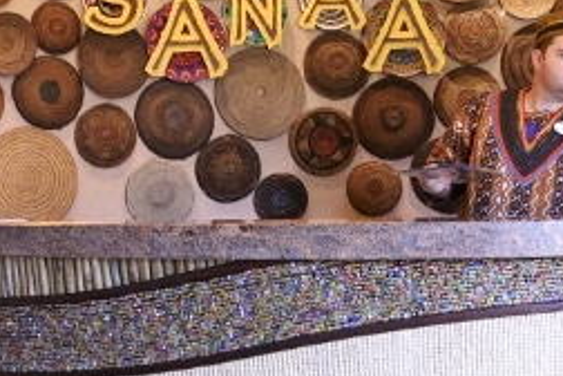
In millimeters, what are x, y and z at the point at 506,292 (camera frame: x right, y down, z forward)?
(515, 238, 2856)

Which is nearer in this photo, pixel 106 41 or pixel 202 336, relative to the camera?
pixel 202 336

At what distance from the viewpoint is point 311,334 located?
2.97m

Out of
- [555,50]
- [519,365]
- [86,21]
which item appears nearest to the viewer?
[519,365]

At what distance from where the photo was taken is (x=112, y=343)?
3243 mm

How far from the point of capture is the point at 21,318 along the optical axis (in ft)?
11.2

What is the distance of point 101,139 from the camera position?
4.76 metres

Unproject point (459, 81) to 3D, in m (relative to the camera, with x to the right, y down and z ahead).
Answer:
(0.73, -0.44, 5.14)

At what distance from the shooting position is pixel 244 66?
499 cm

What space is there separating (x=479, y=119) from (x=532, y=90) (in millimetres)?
195

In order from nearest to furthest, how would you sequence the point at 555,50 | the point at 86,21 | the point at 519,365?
the point at 519,365 < the point at 555,50 < the point at 86,21

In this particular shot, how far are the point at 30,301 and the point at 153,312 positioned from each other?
0.43 meters

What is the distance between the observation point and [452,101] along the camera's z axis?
16.8 ft

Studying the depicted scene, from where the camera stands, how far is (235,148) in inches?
195

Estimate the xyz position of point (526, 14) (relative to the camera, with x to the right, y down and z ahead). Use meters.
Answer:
(1.01, -0.71, 5.14)

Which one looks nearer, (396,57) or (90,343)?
(90,343)

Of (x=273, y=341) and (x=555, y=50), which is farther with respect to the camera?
(x=555, y=50)

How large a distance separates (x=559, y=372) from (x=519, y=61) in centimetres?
250

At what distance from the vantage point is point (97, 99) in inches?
188

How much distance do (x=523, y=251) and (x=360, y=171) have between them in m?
2.29

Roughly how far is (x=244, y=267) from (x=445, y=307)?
0.50 metres

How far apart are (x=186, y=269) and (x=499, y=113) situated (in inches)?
54.6

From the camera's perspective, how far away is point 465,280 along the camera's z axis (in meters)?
2.86
